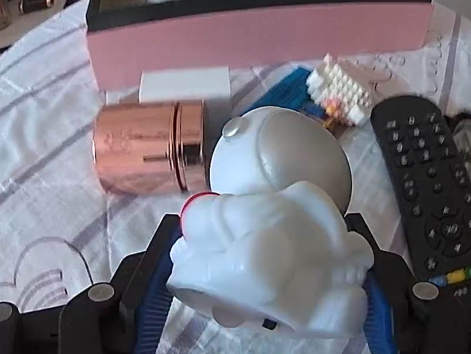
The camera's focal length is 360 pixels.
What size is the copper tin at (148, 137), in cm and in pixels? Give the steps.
Real span ≈ 4.2 cm
Edges: (147, 103), (151, 193)
Span in the image = sqrt((151 - 147)^2 + (193 - 103)^2) = 90 px
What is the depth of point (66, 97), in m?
0.22
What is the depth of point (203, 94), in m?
0.18
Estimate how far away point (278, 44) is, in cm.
25.6
